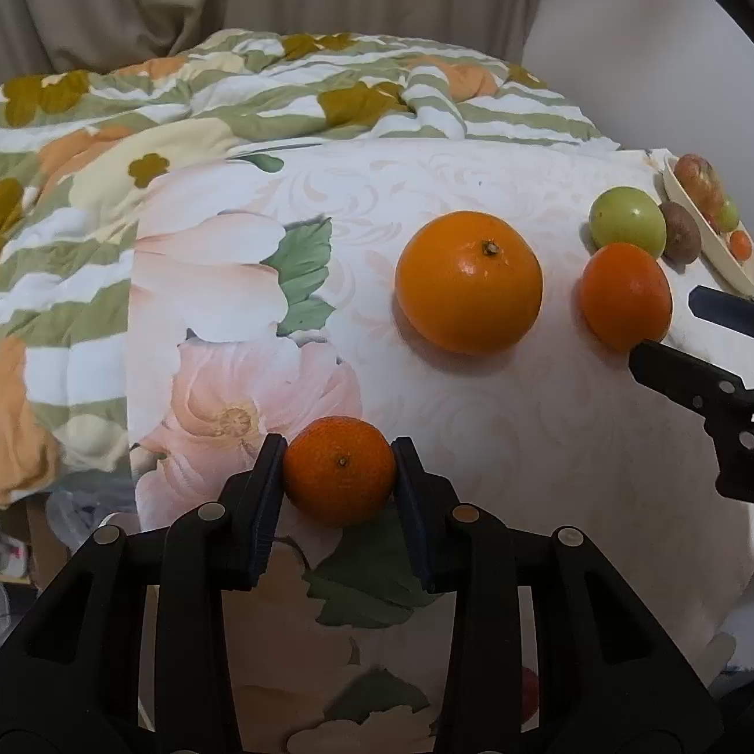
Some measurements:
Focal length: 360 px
<question>Before I pick it up, is the small mandarin at pixel 340,478 wider than 0.05 m? Return a boolean.</question>
<answer>false</answer>
<question>The small mandarin at pixel 340,478 is how far from the camera in m?</question>
<answer>Around 0.095 m.</answer>
